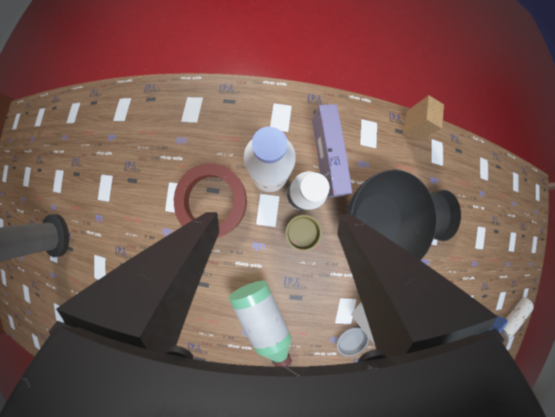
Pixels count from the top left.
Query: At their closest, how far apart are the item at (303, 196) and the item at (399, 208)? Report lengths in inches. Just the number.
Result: 1.6
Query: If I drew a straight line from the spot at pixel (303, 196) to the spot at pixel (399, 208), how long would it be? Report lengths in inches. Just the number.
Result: 8.2
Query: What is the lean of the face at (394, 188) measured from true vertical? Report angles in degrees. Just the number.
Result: 40
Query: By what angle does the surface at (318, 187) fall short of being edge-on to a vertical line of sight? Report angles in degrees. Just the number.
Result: 90
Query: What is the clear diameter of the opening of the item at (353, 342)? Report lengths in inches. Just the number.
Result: 2.1
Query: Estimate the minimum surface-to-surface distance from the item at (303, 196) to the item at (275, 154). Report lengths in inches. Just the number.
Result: 0.3
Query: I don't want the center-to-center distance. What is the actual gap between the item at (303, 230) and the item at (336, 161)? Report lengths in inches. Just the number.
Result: 1.4
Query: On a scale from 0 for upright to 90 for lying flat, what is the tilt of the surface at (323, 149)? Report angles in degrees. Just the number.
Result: 2
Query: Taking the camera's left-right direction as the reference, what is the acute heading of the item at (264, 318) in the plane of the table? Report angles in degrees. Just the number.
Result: 68
